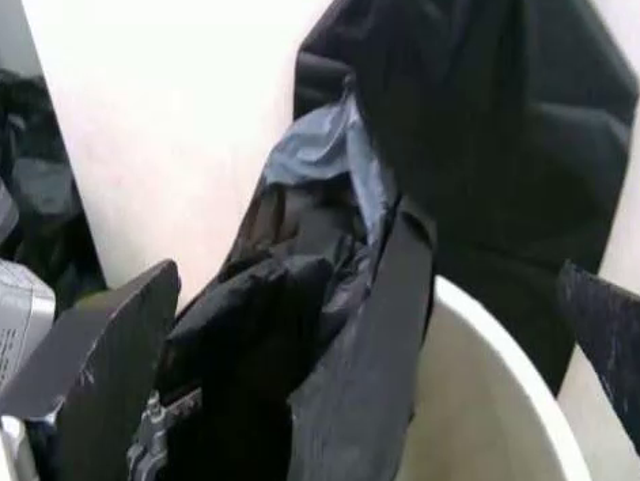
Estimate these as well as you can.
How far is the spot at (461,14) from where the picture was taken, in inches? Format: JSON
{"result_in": 14.3}
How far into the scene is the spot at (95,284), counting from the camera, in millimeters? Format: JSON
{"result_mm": 813}
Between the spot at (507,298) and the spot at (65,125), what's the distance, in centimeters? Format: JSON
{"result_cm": 66.1}
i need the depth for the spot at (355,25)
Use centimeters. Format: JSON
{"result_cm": 41.0}
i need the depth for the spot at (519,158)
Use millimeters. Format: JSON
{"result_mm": 385}
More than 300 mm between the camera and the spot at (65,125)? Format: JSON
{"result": true}
